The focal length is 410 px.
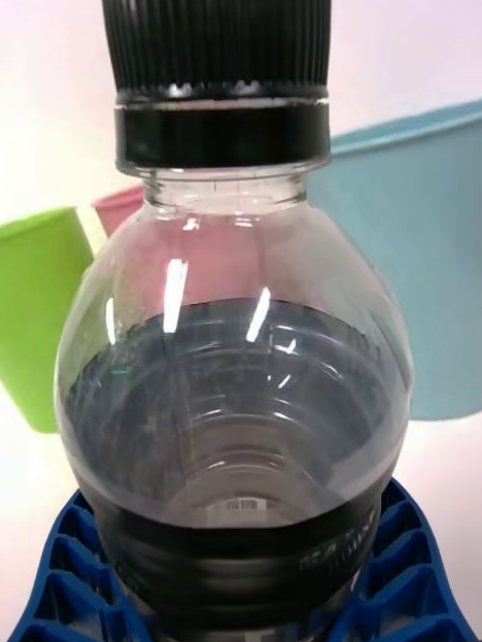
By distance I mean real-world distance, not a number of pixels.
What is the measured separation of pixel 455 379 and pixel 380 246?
12.5cm

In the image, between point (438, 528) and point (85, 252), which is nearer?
point (438, 528)

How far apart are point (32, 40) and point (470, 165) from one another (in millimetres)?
505

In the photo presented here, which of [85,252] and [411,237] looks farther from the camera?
[85,252]

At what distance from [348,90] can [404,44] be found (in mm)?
55

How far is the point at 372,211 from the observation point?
0.265 meters

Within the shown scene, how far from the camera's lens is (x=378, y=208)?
0.858ft

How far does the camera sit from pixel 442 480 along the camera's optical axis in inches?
11.01

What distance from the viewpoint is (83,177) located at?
536mm

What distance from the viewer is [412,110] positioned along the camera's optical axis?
374 mm

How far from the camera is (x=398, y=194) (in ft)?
0.827

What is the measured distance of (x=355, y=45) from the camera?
36.6 cm

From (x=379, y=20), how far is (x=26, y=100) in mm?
425

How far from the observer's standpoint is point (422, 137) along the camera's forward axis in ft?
0.767

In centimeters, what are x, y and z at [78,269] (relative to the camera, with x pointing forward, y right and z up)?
(42.9, -17.2, 5.5)

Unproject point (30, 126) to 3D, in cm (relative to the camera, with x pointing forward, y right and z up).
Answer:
(52.7, -27.6, 25.6)

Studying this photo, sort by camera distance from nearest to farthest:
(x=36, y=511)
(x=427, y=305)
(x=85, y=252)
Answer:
(x=427, y=305), (x=36, y=511), (x=85, y=252)

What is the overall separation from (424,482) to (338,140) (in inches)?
11.61

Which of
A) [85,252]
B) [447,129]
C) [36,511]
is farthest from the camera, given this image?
[85,252]

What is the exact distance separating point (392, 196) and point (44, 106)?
0.467 m

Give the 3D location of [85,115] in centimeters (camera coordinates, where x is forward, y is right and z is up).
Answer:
(49.3, -19.0, 25.1)

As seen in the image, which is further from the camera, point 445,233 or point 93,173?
point 93,173

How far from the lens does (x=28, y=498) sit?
36.9 cm
